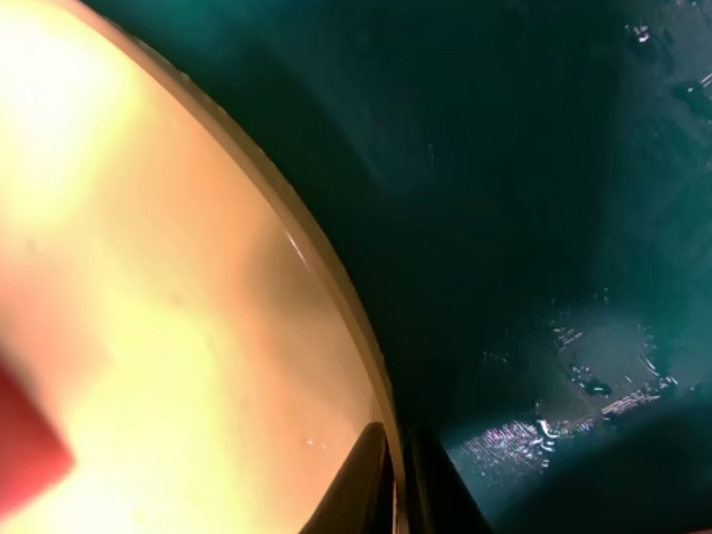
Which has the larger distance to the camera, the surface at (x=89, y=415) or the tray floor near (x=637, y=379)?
The surface at (x=89, y=415)
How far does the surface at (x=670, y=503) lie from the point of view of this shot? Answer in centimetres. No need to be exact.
About 9cm
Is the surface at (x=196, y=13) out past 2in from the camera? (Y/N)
Y
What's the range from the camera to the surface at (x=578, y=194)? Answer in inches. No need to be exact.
About 3in
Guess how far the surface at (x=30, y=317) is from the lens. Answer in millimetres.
About 113mm
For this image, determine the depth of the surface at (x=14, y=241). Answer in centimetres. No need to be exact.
About 11cm
